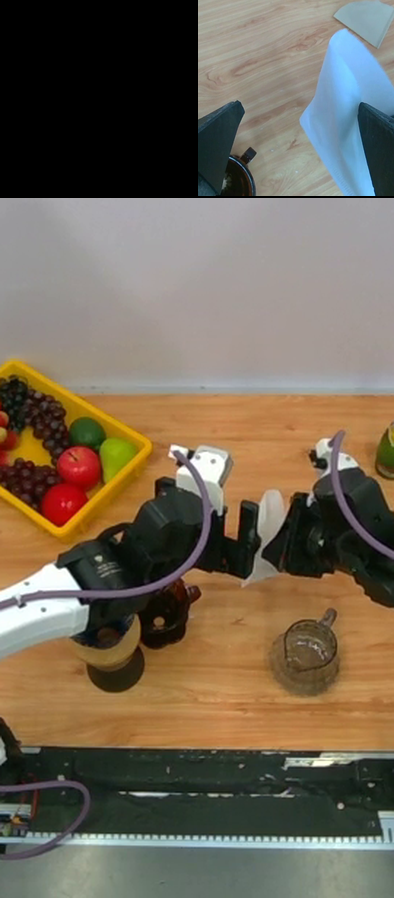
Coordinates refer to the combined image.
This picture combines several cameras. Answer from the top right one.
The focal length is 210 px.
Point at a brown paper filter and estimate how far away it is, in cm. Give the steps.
Position in the image: (367, 19)
Edge pixels: (348, 3), (387, 29)
Span in pixels = √((387 - 348)² + (29 - 3)²) = 47 px
Real span ≈ 10.5 cm
Depth = focal length × real span / span in pixels = 210 × 10.5 / 47 = 46.9 cm
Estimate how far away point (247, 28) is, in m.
0.394
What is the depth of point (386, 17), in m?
0.466
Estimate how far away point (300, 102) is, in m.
0.379
